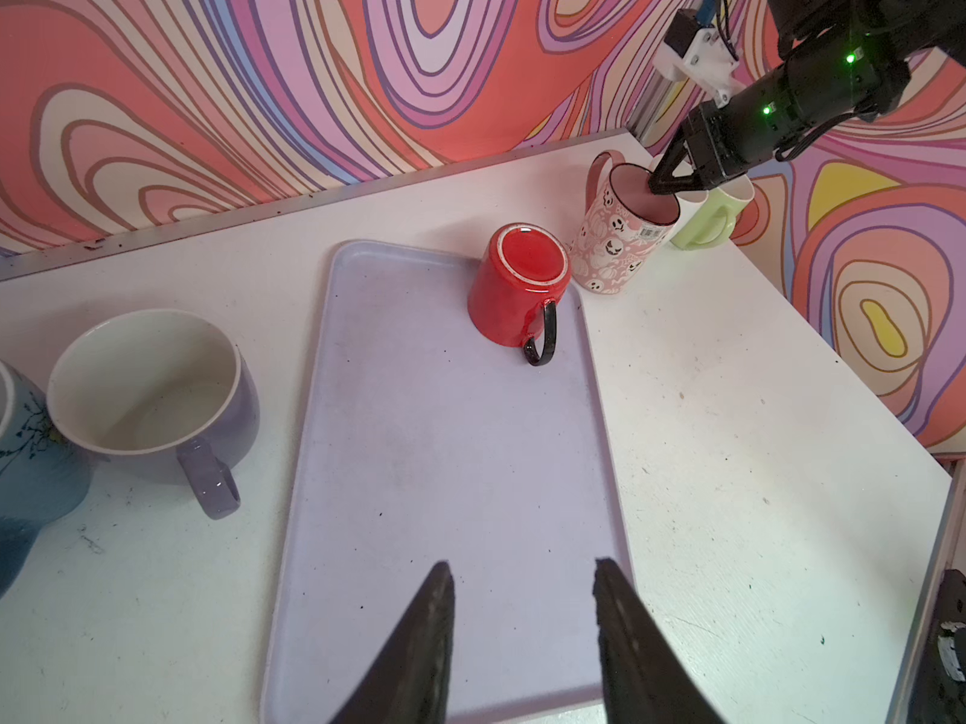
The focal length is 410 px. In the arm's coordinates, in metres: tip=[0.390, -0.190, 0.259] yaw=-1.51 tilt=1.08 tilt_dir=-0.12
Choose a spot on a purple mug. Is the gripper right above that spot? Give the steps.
Purple mug: at (150, 389)
Where the gripper would land: (412, 625)
Offset right in the image ≈ -0.200 m
Offset up in the image ≈ 0.129 m
Image right, in the arm's axes = (cos(yaw), sin(yaw)) = (cos(-1.51), sin(-1.51)) = (0.061, -0.998)
Image up, in the arm's axes = (-sin(yaw), cos(yaw)) = (0.998, 0.061)
Move = offset right * image right + offset up * image up = -0.200 * (0.061, -0.998) + 0.129 * (0.998, 0.061) = (0.117, 0.207) m
New position = tip + move = (0.390, -0.190) + (0.117, 0.207) = (0.507, 0.017) m
Distance to move = sqrt(0.117^2 + 0.207^2) = 0.238 m
Lined up (within 0.02 m)? 0.238 >= 0.02, so no
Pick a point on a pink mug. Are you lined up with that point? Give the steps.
Pink mug: at (617, 250)
Where the gripper would land: (412, 625)
Offset right in the image ≈ 0.165 m
Offset up in the image ≈ 0.325 m
Image right, in the arm's axes = (cos(yaw), sin(yaw)) = (cos(-1.51), sin(-1.51)) = (0.061, -0.998)
Image up, in the arm's axes = (-sin(yaw), cos(yaw)) = (0.998, 0.061)
Move = offset right * image right + offset up * image up = 0.165 * (0.061, -0.998) + 0.325 * (0.998, 0.061) = (0.334, -0.145) m
New position = tip + move = (0.390, -0.190) + (0.334, -0.145) = (0.724, -0.335) m
Distance to move = sqrt(0.334^2 + (-0.145)^2) = 0.364 m
Lined up (within 0.02 m)? 0.364 >= 0.02, so no
